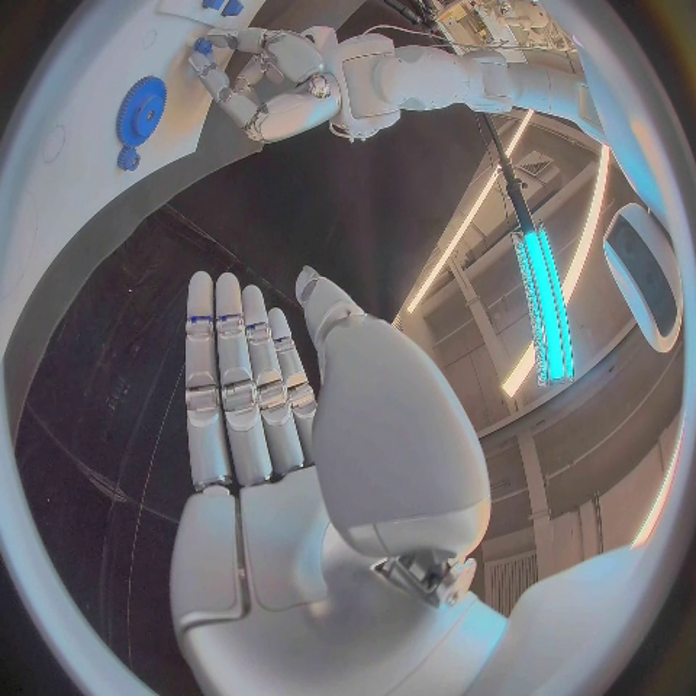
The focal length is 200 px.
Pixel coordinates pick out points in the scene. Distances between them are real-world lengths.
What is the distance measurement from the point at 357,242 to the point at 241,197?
0.56 m

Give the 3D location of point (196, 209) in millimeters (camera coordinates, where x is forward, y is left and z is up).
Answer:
(562, 559, 429)

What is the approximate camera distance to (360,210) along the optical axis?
81.6 centimetres

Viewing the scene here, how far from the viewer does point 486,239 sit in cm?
238.9

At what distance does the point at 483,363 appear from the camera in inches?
87.86

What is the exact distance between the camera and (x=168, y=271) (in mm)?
521

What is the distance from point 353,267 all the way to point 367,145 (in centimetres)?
49.3

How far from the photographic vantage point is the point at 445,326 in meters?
2.74

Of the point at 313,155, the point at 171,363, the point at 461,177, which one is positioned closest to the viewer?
the point at 171,363

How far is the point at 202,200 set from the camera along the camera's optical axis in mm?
556

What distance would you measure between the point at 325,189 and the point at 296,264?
0.31 metres

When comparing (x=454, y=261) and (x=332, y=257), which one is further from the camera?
(x=454, y=261)

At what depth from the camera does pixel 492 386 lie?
2083 millimetres

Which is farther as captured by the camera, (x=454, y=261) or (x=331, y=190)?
(x=454, y=261)

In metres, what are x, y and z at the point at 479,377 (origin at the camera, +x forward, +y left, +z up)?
(2.253, -1.872, -0.326)

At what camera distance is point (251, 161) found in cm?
55.1

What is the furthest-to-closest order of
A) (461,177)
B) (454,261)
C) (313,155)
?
(454,261), (461,177), (313,155)

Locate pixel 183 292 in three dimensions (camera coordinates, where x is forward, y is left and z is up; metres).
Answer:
(0.563, 0.570, 0.161)

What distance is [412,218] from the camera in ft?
2.98

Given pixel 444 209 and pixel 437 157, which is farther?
pixel 444 209

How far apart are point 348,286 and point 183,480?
102.0cm

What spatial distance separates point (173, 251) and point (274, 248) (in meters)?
0.43

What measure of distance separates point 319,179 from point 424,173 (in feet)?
1.71
